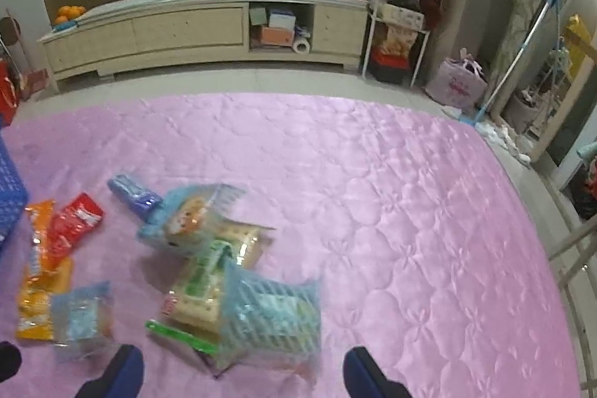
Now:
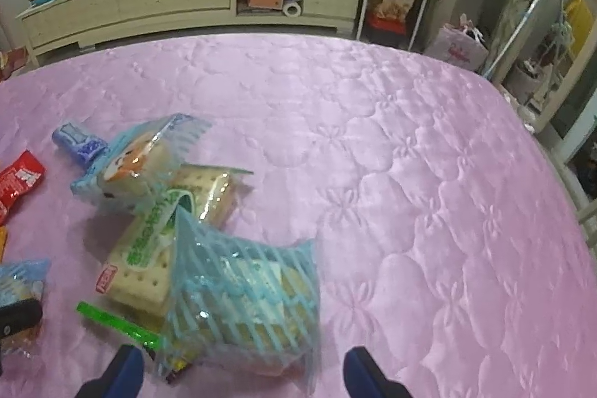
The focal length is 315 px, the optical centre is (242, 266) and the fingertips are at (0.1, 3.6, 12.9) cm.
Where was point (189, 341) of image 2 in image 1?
[239, 347]
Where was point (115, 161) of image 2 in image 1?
[176, 219]
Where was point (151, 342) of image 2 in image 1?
[208, 349]
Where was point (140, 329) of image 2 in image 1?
[198, 340]
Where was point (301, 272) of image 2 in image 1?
[309, 303]
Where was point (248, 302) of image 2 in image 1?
[276, 322]
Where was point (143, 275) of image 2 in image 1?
[199, 303]
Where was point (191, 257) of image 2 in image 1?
[239, 292]
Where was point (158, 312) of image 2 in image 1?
[211, 329]
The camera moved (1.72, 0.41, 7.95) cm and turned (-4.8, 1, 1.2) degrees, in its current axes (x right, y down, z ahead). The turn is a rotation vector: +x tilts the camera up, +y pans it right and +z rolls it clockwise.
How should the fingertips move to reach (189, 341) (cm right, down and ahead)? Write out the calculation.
Match in image 1: (239, 347)
Lens distortion: small
Corrected for the turn = (239, 347) rotated by (4.8, -1, -1.2) degrees = (235, 320)
Disparity in x = 235 - 189 = 46 px
Pixels from centre = 235 - 242 = -7 px
Depth = (focal length * move right - pixels from centre * move ahead) / disparity = (315 * 1.72 - (-7) * 7.95) / 46 = (541.8 - (-55.65)) / 46 = 597.45 / 46 = 13.0 cm
Right of the camera ≈ -2.3 cm
Down from the camera ≈ 3.2 cm
Offset = (right, down, depth) - fingertips = (-2.3, 3.2, 13.0) - (0.1, 3.6, 12.9) = (-2.4, -0.4, 0.1) cm
Between the fingers? maybe
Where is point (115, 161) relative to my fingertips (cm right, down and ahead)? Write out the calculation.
Match in image 1: (176, 219)
Lens distortion: too large to triangulate
Depth ≈ 17.2 cm
Right of the camera ≈ -7.7 cm
Down from the camera ≈ -6.3 cm
Offset = (right, down, depth) - fingertips = (-7.7, -6.3, 17.2) - (0.1, 3.6, 12.9) = (-7.8, -9.9, 4.3) cm
Between the fingers? no
